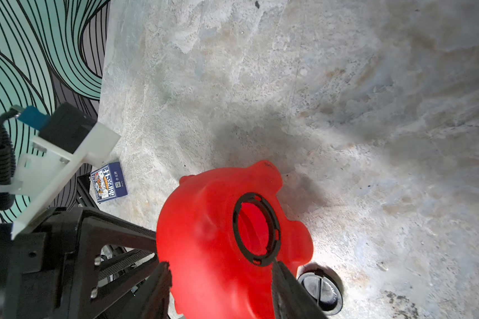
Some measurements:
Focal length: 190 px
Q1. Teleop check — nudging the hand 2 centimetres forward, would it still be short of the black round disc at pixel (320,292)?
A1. yes

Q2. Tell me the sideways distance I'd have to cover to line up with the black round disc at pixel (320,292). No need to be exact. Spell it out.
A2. right nine centimetres

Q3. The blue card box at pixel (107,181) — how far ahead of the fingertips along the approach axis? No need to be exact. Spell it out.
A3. twenty-three centimetres

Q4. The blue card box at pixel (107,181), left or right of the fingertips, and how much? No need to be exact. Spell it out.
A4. left twenty centimetres

